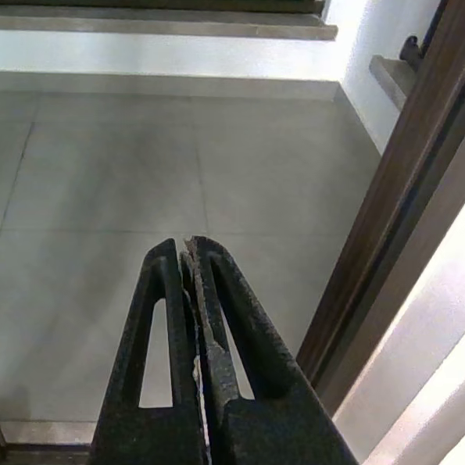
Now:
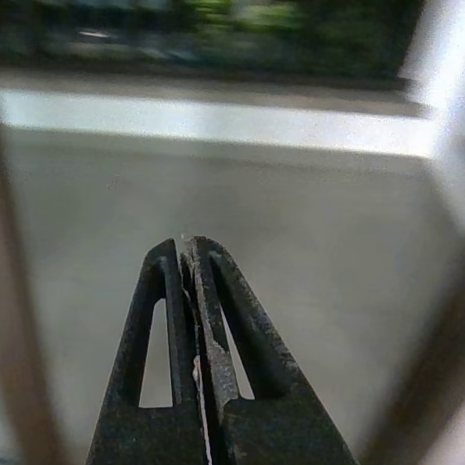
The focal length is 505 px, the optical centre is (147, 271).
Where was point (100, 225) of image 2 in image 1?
[12, 170]
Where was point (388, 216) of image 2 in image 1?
[304, 140]
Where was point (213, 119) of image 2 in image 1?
[120, 51]
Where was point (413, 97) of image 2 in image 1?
[326, 19]
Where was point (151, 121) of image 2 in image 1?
[57, 56]
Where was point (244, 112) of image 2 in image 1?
[154, 42]
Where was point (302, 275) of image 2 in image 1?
[225, 205]
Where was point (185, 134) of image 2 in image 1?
[90, 67]
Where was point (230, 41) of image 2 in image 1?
out of view
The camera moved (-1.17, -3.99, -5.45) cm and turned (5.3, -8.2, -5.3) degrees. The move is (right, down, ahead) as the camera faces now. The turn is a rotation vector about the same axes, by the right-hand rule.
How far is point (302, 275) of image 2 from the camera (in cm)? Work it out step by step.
Match in image 1: (225, 205)
Lens distortion: small
With the camera's turn undone = (225, 205) rotated by (-5.3, 8.2, 5.3) degrees = (304, 262)
Parallax in y = 262 - 275 = -13 px
Pixels from centre = 262 - 271 = -9 px
Depth = (focal length * move down - pixels from centre * move ahead) / parallax = (505 * (-3.99) - (-9) * (-5.45)) / (-13) = (-2014.95 - 49.05) / (-13) = -2064 / (-13) = 158.8 cm
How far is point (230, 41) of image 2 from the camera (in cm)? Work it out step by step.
Match in image 1: out of view, so can't triangulate
Estimated depth ≈ 198.5 cm
